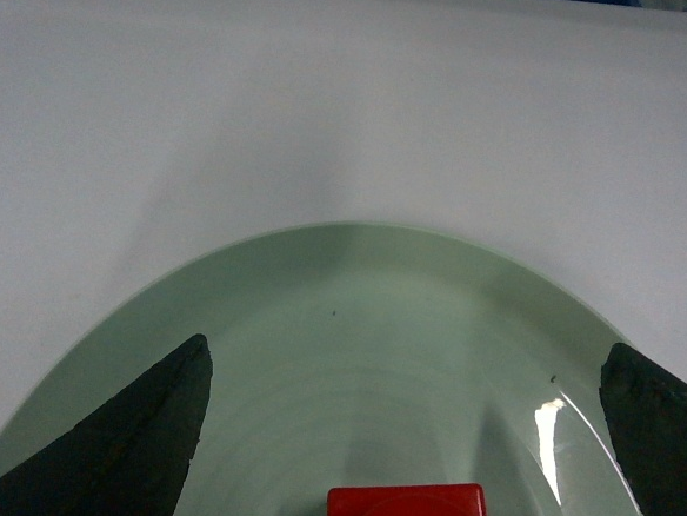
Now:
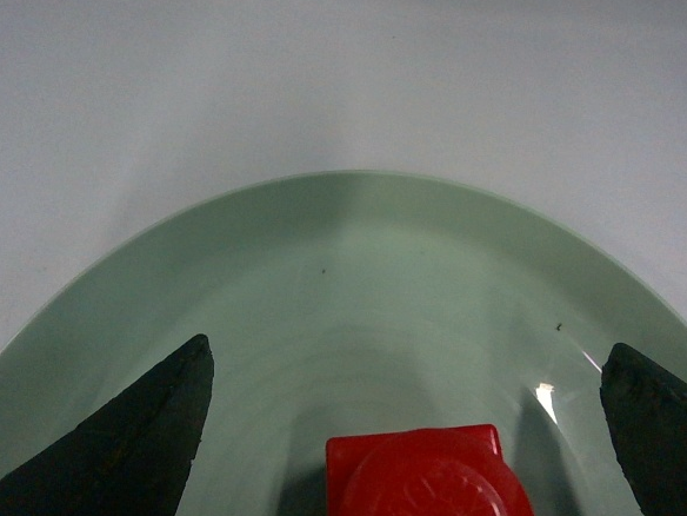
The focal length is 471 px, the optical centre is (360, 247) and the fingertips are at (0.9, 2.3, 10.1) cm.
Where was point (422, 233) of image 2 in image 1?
[422, 283]
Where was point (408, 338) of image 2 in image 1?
[406, 384]
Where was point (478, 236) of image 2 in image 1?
[475, 287]
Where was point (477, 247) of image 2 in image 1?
[474, 298]
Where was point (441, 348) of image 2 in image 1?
[438, 395]
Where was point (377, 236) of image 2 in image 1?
[377, 283]
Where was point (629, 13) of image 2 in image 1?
[643, 62]
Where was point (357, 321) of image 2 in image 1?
[358, 364]
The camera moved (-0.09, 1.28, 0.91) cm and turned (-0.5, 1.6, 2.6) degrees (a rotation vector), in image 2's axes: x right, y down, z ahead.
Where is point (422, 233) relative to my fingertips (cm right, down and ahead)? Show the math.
In image 1: (422, 283)
Lens distortion: small
Without the rotation = (422, 283) rotated by (0.5, -1.6, -2.6) degrees = (410, 276)
Parallax in y = 276 - 233 = 43 px
Pixels from centre = 276 - 247 = 29 px
Depth = (focal length * move down - pixels from centre * move ahead) / parallax = (471 * 1.28 - 29 * 0.91) / 43 = (602.88 - 26.39) / 43 = 576.49 / 43 = 13.4 cm
Right of the camera = (x - centre x) * depth / focal length = (422 - 360) * 13.4 / 471 = 1.8 cm
Down from the camera = (y - centre y) * depth / focal length = (233 - 247) * 13.4 / 471 = -0.4 cm
From the fingertips = (right, down, depth) - fingertips = (1.8, -0.4, 13.4) - (0.9, 2.3, 10.1) = (0.9, -2.7, 3.3) cm
Is that point where the fingertips would close? no
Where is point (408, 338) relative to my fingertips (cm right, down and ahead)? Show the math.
In image 1: (406, 384)
Lens distortion: small
Without the rotation = (406, 384) rotated by (0.5, -1.6, -2.6) degrees = (399, 377)
Parallax in y = 377 - 338 = 39 px
Pixels from centre = 377 - 247 = 130 px
Depth = (focal length * move down - pixels from centre * move ahead) / parallax = (471 * 1.28 - 130 * 0.91) / 39 = (602.88 - 118.3) / 39 = 484.58 / 39 = 12.4 cm
Right of the camera = (x - centre x) * depth / focal length = (408 - 360) * 12.4 / 471 = 1.3 cm
Down from the camera = (y - centre y) * depth / focal length = (338 - 247) * 12.4 / 471 = 2.4 cm
From the fingertips = (right, down, depth) - fingertips = (1.3, 2.4, 12.4) - (0.9, 2.3, 10.1) = (0.4, 0.1, 2.3) cm
Is that point where the fingertips would close? no
